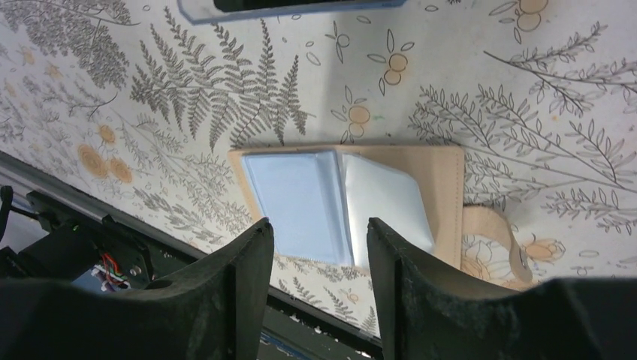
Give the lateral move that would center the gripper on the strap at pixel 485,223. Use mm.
Something like 99 mm right.
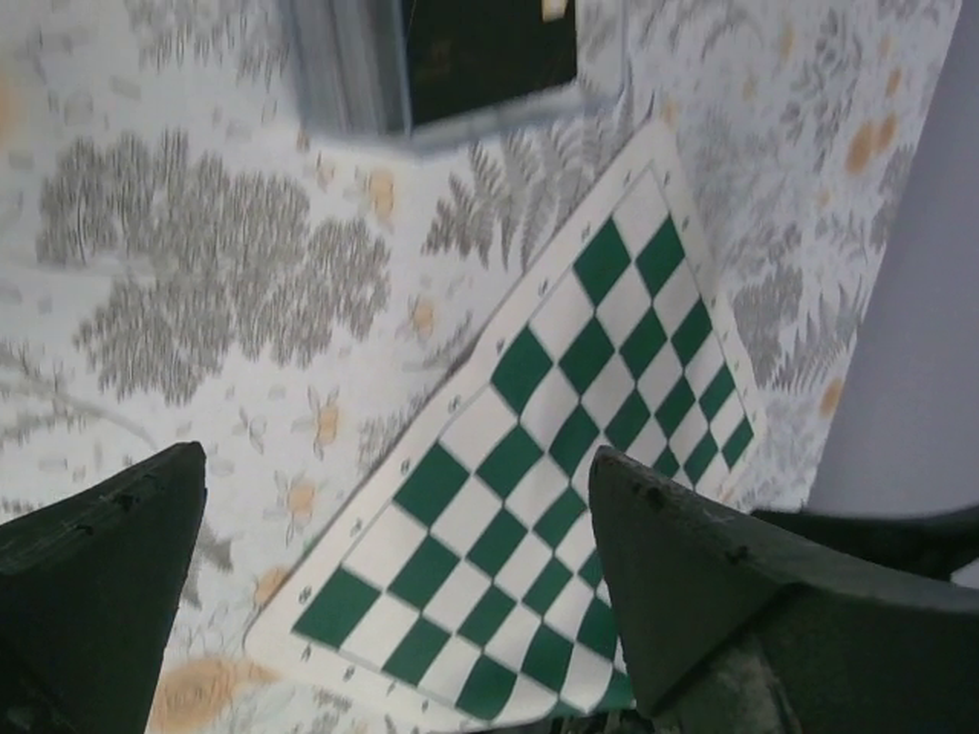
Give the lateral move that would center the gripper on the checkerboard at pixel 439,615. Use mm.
Something like 24 mm right.
